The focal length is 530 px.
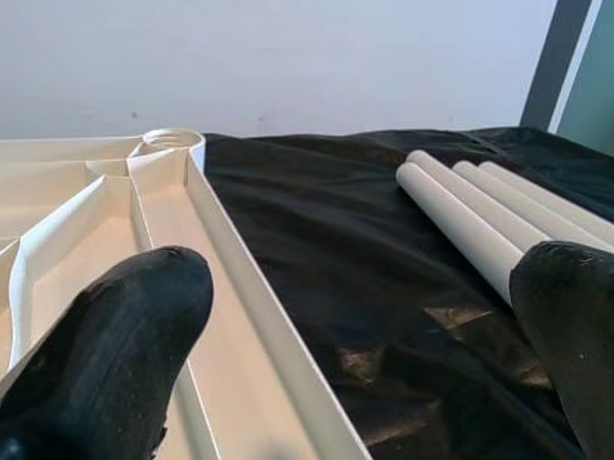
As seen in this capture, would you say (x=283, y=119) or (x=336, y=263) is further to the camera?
(x=283, y=119)

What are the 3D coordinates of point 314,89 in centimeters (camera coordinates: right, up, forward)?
(1.0, 18.4, 68.2)

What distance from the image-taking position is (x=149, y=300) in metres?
0.077

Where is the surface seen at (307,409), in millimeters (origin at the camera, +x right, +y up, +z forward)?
(0, -69, 197)

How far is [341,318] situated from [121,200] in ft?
0.595

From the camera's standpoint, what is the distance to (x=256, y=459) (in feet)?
0.585

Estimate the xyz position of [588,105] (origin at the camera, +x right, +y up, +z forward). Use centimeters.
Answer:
(50.6, 22.4, 91.3)

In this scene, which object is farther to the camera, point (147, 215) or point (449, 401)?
point (147, 215)

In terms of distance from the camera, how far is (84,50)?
0.568m

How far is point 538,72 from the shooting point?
833 mm

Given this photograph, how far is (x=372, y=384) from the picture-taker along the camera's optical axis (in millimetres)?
244

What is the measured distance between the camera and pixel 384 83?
0.719 meters

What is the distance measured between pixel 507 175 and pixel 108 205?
1.155ft

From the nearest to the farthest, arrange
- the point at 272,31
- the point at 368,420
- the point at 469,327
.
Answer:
the point at 368,420
the point at 469,327
the point at 272,31

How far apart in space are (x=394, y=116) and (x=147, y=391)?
718 millimetres

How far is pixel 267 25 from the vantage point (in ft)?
2.051

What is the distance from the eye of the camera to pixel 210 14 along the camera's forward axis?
23.52 inches

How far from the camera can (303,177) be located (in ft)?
1.637

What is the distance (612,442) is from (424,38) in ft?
2.349

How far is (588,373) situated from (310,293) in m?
0.241

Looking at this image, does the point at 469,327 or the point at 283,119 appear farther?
the point at 283,119

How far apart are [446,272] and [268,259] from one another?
0.120 metres

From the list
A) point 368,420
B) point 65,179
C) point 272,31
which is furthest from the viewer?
point 272,31
